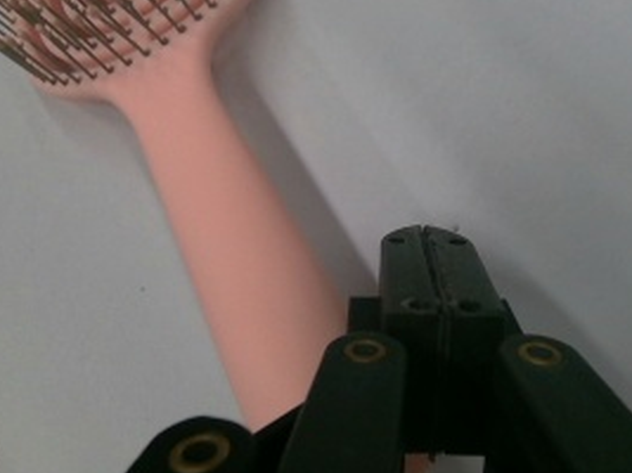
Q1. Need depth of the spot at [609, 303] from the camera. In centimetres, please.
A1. It's roughly 10 cm from the lens.

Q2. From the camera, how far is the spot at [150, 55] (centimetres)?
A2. I'd say 12 cm.

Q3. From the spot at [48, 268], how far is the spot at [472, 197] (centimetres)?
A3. My estimate is 11 cm.

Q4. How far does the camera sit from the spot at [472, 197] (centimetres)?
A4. Somewhere near 12 cm.

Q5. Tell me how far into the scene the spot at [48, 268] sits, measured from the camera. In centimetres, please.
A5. Depth: 14 cm.

